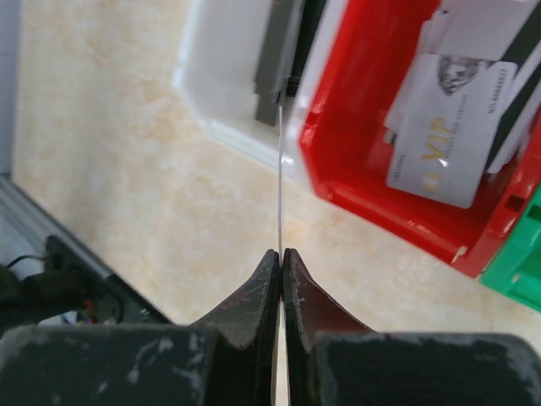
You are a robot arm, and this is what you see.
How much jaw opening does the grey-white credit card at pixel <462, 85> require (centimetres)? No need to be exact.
5 cm.
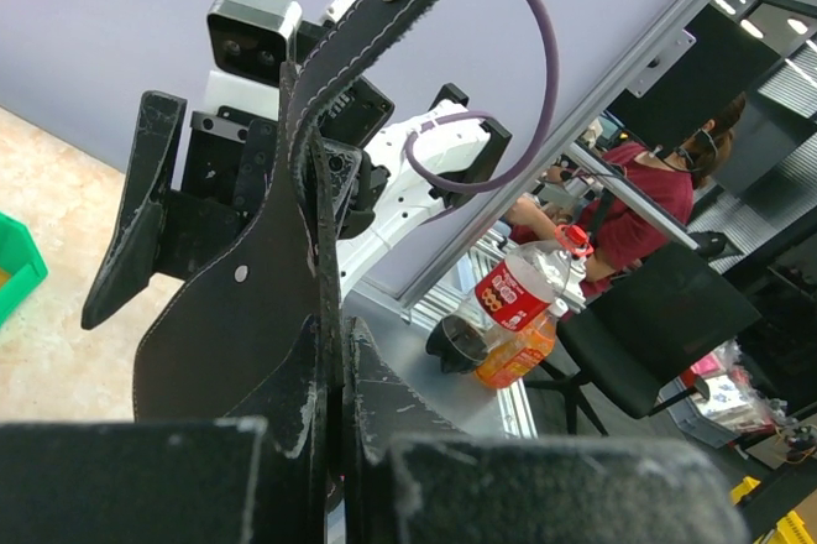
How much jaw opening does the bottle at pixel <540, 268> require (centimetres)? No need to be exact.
10 cm.
